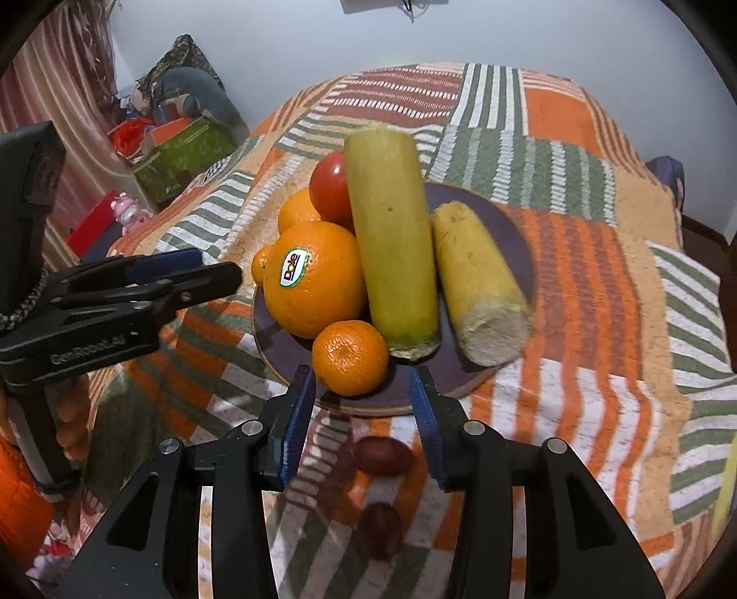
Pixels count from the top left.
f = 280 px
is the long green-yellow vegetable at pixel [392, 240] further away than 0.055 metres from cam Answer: Yes
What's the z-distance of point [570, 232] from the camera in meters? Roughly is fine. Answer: 0.17 metres
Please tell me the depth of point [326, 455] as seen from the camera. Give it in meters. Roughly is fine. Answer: 0.13 metres
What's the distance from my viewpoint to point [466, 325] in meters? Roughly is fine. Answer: 0.11 metres
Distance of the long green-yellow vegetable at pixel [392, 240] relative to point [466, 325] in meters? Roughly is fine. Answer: 0.05 metres
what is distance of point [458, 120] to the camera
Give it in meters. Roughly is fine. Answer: 0.30 metres
